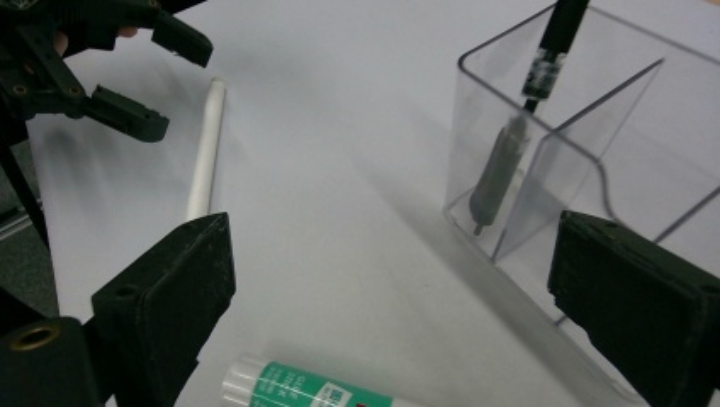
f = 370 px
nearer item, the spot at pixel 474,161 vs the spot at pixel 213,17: the spot at pixel 474,161
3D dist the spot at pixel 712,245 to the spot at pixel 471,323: 13 centimetres
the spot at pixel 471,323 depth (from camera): 18 centimetres
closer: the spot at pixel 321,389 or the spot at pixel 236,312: the spot at pixel 321,389
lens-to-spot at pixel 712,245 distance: 19 centimetres
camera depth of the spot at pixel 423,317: 18 centimetres
